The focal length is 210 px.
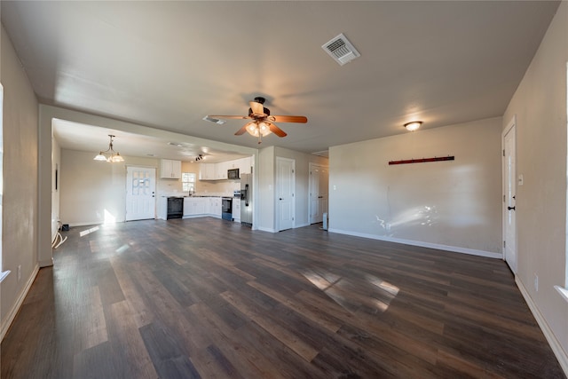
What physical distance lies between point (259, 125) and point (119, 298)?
8.28ft

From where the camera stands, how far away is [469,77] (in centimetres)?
229

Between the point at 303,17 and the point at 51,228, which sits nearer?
the point at 303,17

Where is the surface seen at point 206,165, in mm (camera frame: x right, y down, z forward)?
(-3402, -1050, 9023)

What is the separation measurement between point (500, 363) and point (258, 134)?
3030 mm

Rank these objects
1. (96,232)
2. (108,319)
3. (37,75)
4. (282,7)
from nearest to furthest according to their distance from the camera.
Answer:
1. (282,7)
2. (108,319)
3. (37,75)
4. (96,232)

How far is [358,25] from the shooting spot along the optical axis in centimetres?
159

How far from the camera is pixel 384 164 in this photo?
475 centimetres

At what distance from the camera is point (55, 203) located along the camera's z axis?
4941 mm

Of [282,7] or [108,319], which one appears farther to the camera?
[108,319]

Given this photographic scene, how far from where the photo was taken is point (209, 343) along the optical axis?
1565 millimetres

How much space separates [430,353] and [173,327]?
6.56 feet

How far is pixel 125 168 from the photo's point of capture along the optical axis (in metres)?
7.25

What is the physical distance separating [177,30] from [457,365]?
3152 millimetres

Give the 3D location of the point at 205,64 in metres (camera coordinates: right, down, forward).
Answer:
(-0.78, -1.25, 2.06)

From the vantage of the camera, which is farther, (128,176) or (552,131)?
(128,176)

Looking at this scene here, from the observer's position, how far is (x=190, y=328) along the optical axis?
1.72 m

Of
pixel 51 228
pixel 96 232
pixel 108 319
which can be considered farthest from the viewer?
pixel 96 232

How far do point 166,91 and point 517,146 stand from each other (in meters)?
4.41

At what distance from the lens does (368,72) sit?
218 cm

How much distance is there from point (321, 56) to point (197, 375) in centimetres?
264

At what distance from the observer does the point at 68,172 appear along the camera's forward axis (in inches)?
248

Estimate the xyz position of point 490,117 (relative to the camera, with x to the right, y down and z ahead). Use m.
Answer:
(3.53, -1.23, 3.52)
